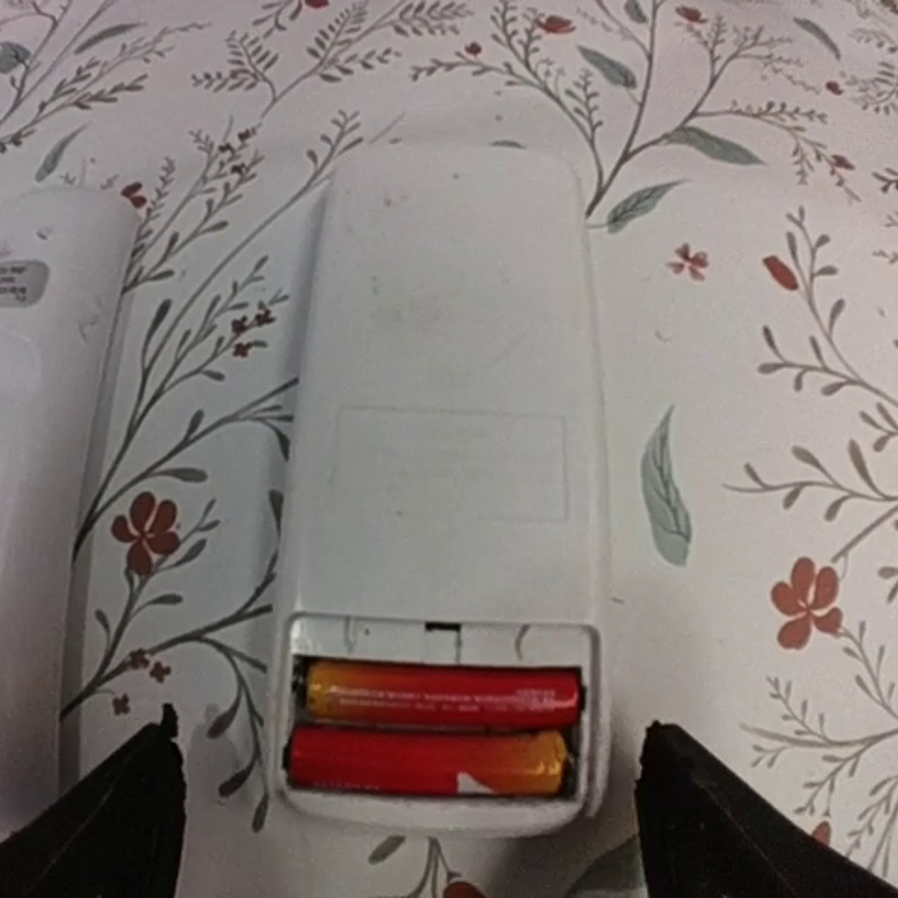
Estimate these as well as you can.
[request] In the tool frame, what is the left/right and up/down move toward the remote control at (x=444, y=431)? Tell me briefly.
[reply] Roughly 1 cm right and 4 cm up.
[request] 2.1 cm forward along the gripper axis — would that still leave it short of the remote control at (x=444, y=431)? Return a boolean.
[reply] True
